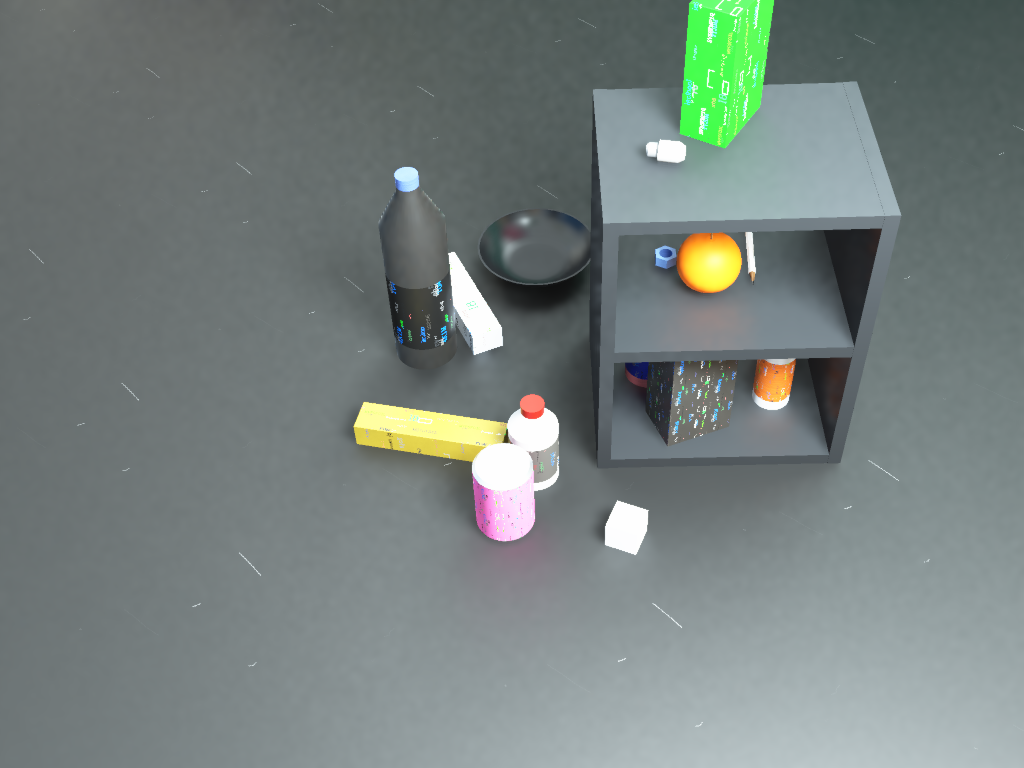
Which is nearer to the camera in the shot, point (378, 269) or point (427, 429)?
point (427, 429)

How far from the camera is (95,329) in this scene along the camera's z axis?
1.856 m

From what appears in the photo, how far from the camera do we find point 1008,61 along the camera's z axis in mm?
2251

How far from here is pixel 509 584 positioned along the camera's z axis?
59.99 inches

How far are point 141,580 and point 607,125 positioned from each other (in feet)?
2.599

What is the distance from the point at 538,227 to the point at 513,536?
1.943ft

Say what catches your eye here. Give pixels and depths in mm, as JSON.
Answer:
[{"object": "nut", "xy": [663, 254], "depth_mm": 1595}, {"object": "bowl", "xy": [535, 247], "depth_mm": 1942}]

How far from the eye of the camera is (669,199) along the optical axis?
1.365 m

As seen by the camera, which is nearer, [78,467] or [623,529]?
[623,529]

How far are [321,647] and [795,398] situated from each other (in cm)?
70.8

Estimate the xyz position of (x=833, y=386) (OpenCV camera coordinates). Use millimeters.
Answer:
(408, 3, 1589)

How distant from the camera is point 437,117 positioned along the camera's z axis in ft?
7.200

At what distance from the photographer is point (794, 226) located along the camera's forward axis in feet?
4.409

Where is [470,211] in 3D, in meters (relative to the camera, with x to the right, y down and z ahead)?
(-0.067, -0.278, 2.014)

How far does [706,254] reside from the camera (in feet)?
4.916

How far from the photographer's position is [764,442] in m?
1.641

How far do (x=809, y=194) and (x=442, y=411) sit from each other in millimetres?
603

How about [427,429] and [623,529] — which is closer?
[623,529]
